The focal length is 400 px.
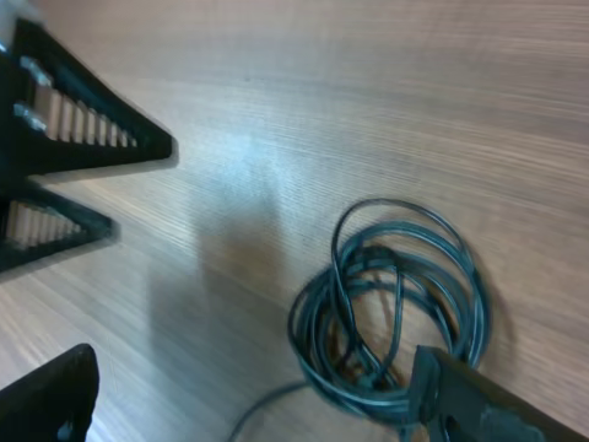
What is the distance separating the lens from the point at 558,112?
0.783 ft

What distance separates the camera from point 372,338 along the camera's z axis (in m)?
0.230

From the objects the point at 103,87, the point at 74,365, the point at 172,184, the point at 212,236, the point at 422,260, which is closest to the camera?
the point at 74,365

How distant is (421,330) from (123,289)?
22.1 cm

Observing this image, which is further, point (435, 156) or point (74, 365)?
point (435, 156)

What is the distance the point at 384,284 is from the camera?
0.782 feet

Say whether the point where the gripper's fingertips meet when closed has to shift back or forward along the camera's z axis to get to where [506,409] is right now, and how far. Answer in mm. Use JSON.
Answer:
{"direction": "back", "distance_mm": 27}

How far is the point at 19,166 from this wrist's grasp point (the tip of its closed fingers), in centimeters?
10.8

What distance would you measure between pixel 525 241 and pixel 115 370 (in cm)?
27.9

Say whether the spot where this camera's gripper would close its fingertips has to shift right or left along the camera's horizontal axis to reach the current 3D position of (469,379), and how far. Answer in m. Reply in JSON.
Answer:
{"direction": "right", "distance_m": 0.041}

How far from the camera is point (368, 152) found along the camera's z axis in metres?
0.272

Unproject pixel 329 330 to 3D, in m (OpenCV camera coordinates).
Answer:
(0.020, 0.065, 0.239)

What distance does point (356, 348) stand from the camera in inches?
9.05

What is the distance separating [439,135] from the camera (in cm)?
25.9

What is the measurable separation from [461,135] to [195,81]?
0.768ft

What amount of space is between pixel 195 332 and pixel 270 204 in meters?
0.103

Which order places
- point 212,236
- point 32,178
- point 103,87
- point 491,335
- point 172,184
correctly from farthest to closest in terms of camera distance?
point 172,184 → point 212,236 → point 491,335 → point 103,87 → point 32,178

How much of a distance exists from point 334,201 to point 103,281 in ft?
0.656

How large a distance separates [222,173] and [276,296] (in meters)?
0.110

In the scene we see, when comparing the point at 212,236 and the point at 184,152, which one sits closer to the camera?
the point at 212,236

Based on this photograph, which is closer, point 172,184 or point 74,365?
point 74,365

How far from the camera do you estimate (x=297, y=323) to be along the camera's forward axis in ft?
0.806

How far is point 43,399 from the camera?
67mm

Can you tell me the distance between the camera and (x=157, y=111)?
365 millimetres

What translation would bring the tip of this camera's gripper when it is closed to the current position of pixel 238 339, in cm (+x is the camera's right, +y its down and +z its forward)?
(-2.8, 4.3, 16.3)

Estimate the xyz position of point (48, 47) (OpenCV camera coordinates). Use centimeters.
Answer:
(-9.6, -6.8, 14.7)

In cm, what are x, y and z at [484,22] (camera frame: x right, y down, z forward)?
(12.6, -13.3, 27.6)
